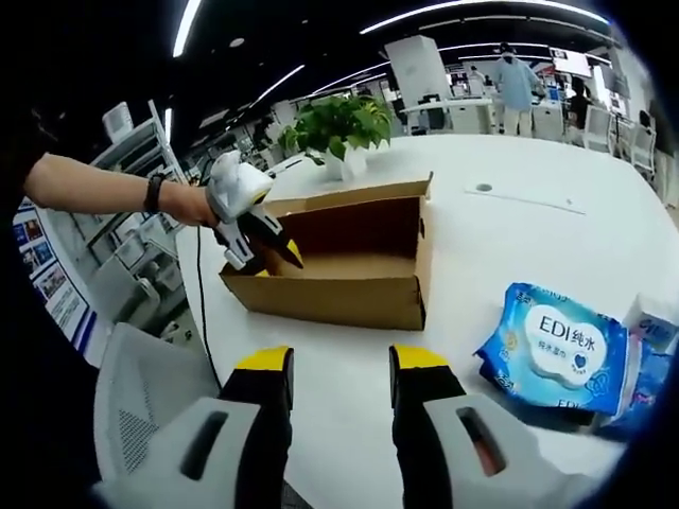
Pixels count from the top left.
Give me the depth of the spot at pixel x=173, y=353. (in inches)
Roughly 9.8 in from the viewpoint.
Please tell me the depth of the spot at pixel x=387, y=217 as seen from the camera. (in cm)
33.1 cm.
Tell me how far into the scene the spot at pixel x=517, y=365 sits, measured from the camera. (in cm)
Depth: 12.4 cm.
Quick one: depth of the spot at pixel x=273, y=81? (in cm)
406.5 cm.
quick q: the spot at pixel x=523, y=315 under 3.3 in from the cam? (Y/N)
N.
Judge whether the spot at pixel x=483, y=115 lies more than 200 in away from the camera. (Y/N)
N.
